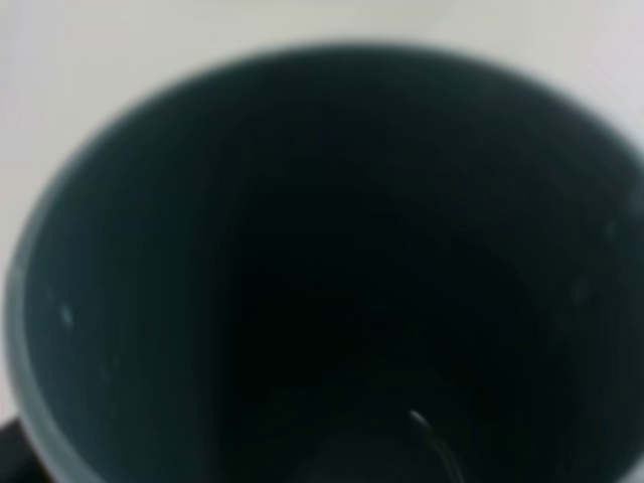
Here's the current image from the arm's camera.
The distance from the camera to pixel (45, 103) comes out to 241 mm.
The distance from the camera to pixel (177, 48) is 267 mm.
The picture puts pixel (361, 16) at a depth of 282 mm.
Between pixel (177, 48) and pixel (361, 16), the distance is 84 mm.
